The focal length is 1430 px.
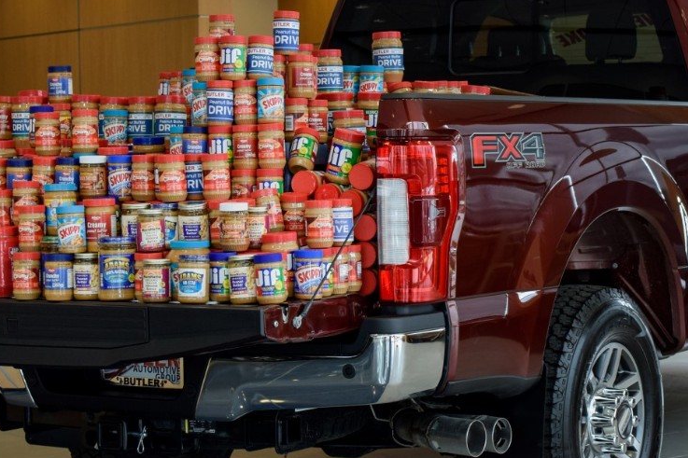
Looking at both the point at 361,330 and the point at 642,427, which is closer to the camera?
the point at 361,330

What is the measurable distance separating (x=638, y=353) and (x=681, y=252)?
0.37m

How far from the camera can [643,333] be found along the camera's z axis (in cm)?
420

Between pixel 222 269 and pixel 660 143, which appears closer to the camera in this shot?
pixel 222 269

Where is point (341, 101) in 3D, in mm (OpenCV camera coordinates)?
(-8, -347, 3875)

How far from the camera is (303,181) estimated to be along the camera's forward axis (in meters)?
3.60

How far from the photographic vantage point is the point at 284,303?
3.31 metres

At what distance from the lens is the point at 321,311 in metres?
3.31

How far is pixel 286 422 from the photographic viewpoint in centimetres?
353

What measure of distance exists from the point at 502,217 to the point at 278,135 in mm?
617

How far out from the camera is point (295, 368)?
3.38 m

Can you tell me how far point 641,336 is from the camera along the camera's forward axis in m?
4.19

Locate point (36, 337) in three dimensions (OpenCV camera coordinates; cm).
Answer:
(-76, 27, 357)

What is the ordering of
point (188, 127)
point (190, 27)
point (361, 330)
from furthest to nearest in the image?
point (190, 27), point (188, 127), point (361, 330)

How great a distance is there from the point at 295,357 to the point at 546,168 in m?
0.86

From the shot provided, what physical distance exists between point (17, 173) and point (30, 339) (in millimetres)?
543

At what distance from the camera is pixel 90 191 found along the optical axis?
12.5 feet

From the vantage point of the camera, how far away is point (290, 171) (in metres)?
3.74

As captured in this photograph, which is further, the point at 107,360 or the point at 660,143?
the point at 660,143

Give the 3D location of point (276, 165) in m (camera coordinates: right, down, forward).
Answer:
(-0.17, -0.16, 3.68)

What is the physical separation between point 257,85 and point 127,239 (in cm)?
55

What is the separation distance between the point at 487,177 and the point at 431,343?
1.48 feet

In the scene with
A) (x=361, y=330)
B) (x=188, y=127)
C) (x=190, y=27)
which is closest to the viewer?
(x=361, y=330)
